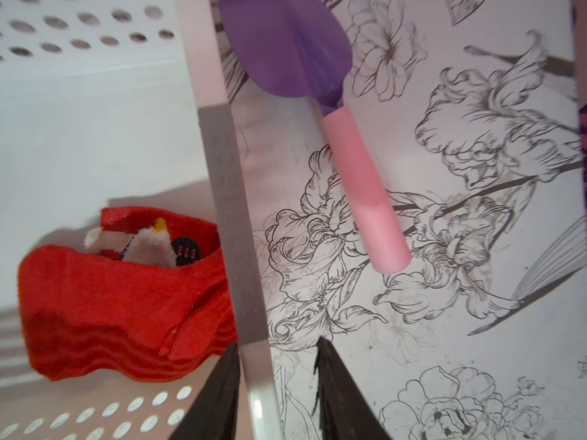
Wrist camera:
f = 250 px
Along the viewing direction, how far away is the point at (491,87)? Measure in centimeters. Roughly is fine. Say it as you would aloud.
Eighteen centimetres
How far back from the lens is the point at (555,131)? Measure in centimeters. Roughly is fine. Say it as you would aloud.
Nineteen centimetres
Depth estimate for the point at (45,186), please. Measure in centimeters. Roughly is fine. Say it as you would aloud.
Fourteen centimetres
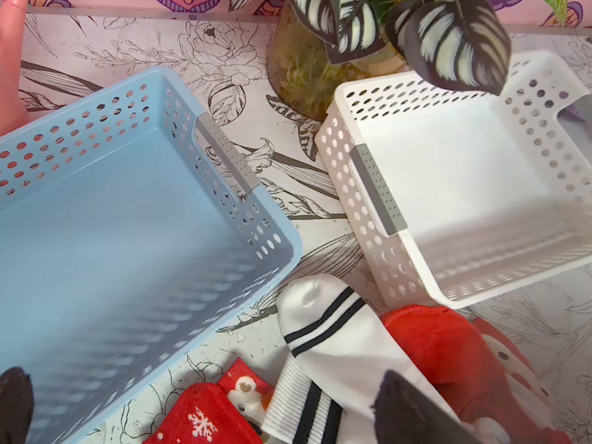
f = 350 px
Along the viewing direction, how far away is the point at (264,362)? Measure in centimeters. Roughly is fine. Say it as you would aloud.
Thirty-three centimetres
How far back from the lens is the point at (302,93)? Measure in centimeters. Roughly is fine. Say it as you would aloud.
Forty-one centimetres
Depth estimate for the point at (19,236), please. Measure in centimeters. Roughly is fine. Say it as you would aloud.
Twenty-eight centimetres
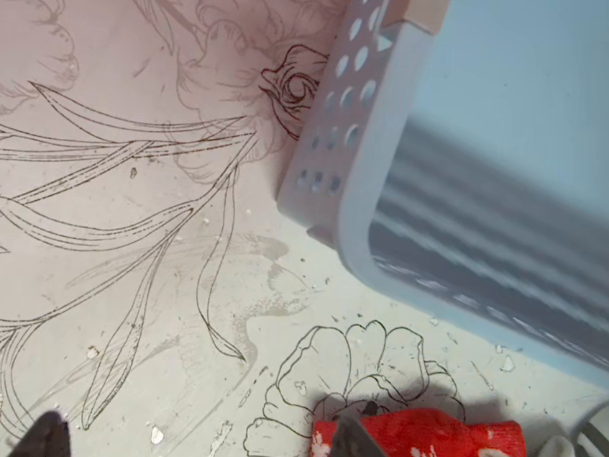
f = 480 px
Along the viewing direction, how far away is the point at (195,434)? Measure in centimeters. Roughly is fine. Say it as you would aloud.
Twenty-one centimetres
How far back from the lens is the point at (225,221)? Measure in centimeters. Roughly is fine. Say it as you would aloud.
Twenty-one centimetres
Depth estimate for the point at (17,390), please. Measure in centimeters. Roughly is fine. Say it as you would aloud.
Eighteen centimetres
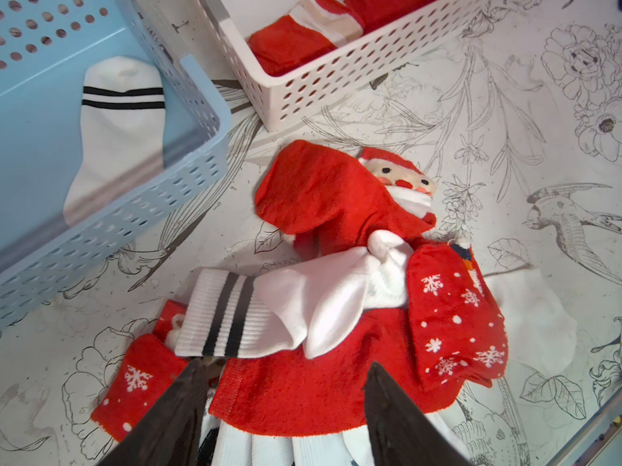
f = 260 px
Along the viewing direction, how far away is the point at (51,275)? Measure in centimeters. Roughly is fine. Say it as you would aloud.
Eighteen centimetres
How far back from the lens is the point at (72,398)? Measure in centimeters. Roughly is fine. Say it as you would aloud.
Twenty centimetres
Depth estimate for the point at (111,188), please. Measure in centimeters. Roughly is fine. Say it as you would aloud.
Twenty-three centimetres
